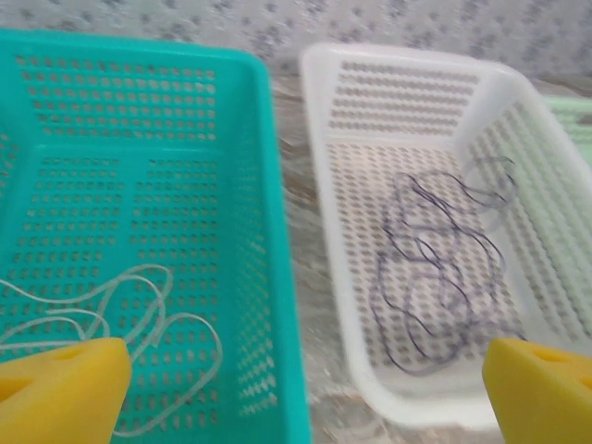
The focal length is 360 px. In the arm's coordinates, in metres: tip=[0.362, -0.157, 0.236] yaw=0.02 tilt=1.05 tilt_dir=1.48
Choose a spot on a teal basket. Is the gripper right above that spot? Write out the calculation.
Teal basket: at (139, 148)
Going straight down, the gripper lands at: (258, 420)
Gap right in the image ≈ -0.139 m
Gap up in the image ≈ 0.252 m
Image right, in the arm's axes = (cos(yaw), sin(yaw)) = (cos(0.02), sin(0.02)) = (1.000, 0.020)
Image up, in the arm's axes = (-sin(yaw), cos(yaw)) = (-0.020, 1.000)
Move = gap right × image right + gap up × image up = -0.139 × (1.000, 0.020) + 0.252 × (-0.020, 1.000) = (-0.144, 0.249) m
Target = tip + move = (0.362, -0.157) + (-0.144, 0.249) = (0.218, 0.092) m
Length of the move = √((-0.144)² + 0.249²) = 0.288 m
Lined up (within 0.02 m)? 0.288 ≥ 0.02, so no
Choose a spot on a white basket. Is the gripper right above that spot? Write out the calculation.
White basket: at (391, 111)
Going straight down, the gripper lands at: (258, 420)
Gap right in the image ≈ 0.132 m
Gap up in the image ≈ 0.321 m
Image right, in the arm's axes = (cos(yaw), sin(yaw)) = (cos(0.02), sin(0.02)) = (1.000, 0.020)
Image up, in the arm's axes = (-sin(yaw), cos(yaw)) = (-0.020, 1.000)
Move = gap right × image right + gap up × image up = 0.132 × (1.000, 0.020) + 0.321 × (-0.020, 1.000) = (0.126, 0.324) m
Target = tip + move = (0.362, -0.157) + (0.126, 0.324) = (0.488, 0.167) m
Length of the move = √(0.126² + 0.324²) = 0.348 m
Lined up (within 0.02 m)? 0.348 ≥ 0.02, so no
